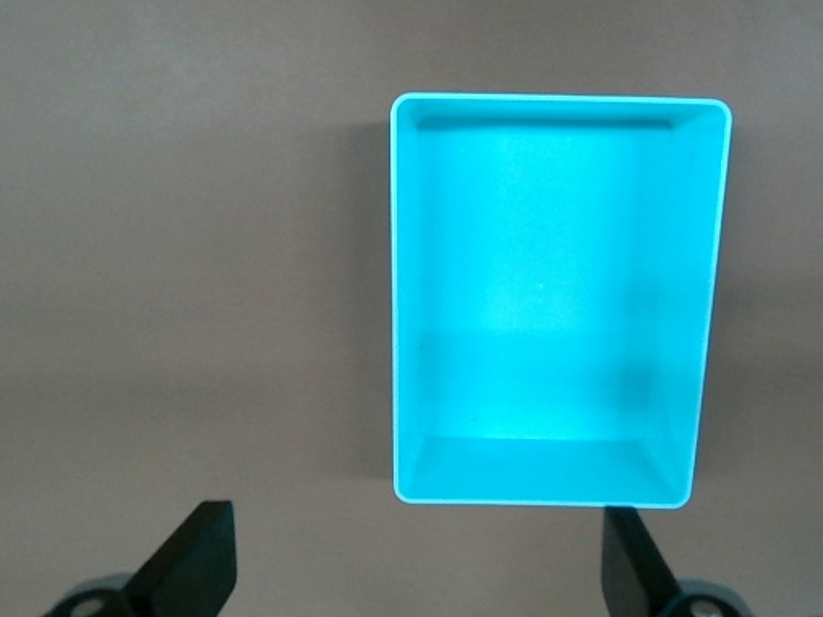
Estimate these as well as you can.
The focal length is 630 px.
How far to go forward till I'm level with the turquoise bin located at column 431, row 305 in cm?
Close to 39.3 centimetres.
